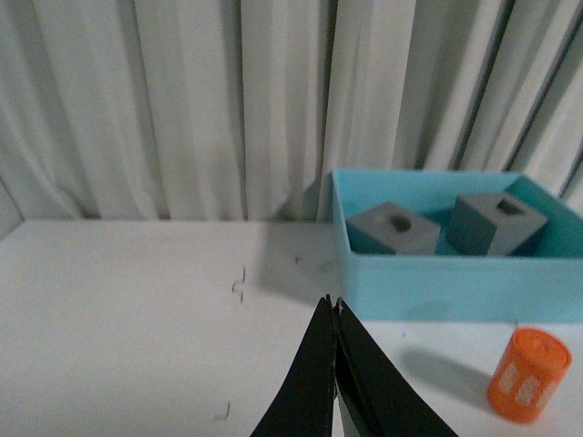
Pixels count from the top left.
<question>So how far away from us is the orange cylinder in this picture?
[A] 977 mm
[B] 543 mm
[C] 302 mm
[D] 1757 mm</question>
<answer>C</answer>
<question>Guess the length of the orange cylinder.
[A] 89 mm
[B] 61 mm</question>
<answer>A</answer>
